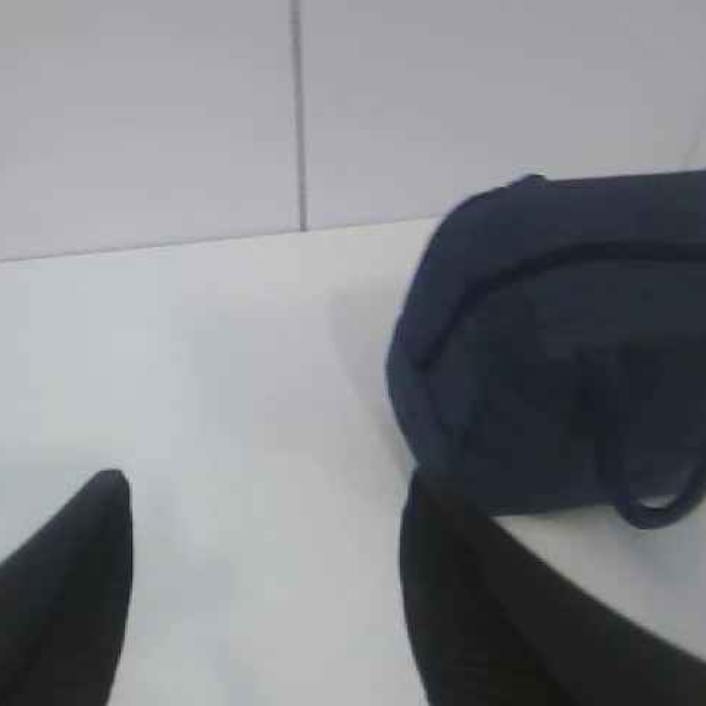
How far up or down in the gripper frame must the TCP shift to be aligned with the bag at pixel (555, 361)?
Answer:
down: 2in
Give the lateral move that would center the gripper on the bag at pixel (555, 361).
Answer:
right: 5in
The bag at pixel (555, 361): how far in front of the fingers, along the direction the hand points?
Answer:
7in
